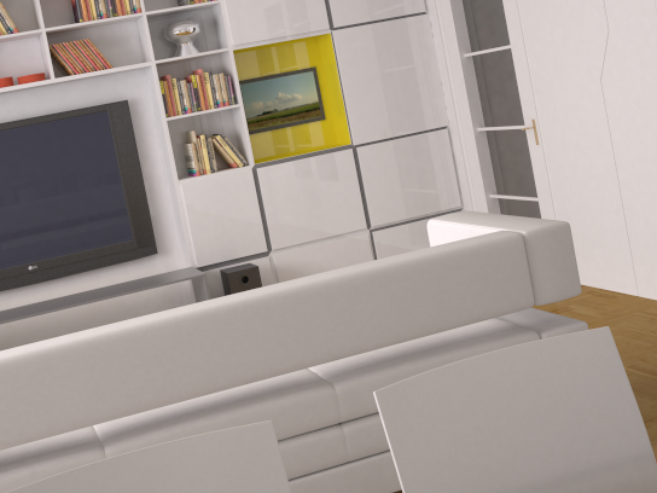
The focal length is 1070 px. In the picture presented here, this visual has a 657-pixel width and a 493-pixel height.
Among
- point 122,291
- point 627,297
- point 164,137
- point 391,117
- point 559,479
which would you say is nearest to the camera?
point 559,479

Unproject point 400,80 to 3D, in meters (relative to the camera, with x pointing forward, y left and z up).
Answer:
(7.56, -0.51, 1.18)

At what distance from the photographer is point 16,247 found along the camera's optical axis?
6988 mm

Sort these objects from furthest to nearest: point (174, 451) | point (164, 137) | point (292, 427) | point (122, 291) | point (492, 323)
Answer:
point (164, 137), point (122, 291), point (492, 323), point (292, 427), point (174, 451)

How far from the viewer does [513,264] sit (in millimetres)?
3647

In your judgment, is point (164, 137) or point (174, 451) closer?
point (174, 451)

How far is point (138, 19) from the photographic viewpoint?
7.14 metres

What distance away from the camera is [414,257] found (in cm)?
354

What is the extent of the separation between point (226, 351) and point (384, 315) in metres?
0.53

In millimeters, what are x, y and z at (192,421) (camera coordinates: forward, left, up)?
(3349, 421, -536)

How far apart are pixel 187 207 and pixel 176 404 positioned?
12.1 feet

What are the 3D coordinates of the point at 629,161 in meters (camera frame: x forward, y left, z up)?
(5.80, -1.60, 0.46)

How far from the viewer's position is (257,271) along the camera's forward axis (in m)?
6.98

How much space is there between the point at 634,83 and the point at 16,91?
3.87 meters

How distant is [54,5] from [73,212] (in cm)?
140

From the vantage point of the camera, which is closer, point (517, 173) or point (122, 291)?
point (122, 291)

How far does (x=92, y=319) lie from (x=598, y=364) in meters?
5.67

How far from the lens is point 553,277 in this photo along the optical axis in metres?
3.70

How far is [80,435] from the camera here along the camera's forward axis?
3.41 meters

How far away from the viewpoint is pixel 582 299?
6.21m

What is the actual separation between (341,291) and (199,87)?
158 inches

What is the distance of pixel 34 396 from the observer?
315 cm

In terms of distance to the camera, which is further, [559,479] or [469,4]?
[469,4]
